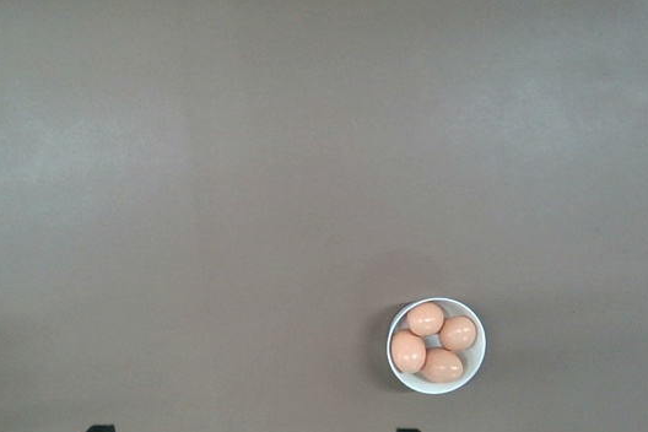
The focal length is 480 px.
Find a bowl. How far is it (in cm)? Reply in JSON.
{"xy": [473, 356], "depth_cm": 58.1}
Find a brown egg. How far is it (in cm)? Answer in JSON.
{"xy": [406, 349], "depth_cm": 56.7}
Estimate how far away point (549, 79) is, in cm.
56.8
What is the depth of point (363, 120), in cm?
57.3
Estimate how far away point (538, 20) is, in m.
0.560
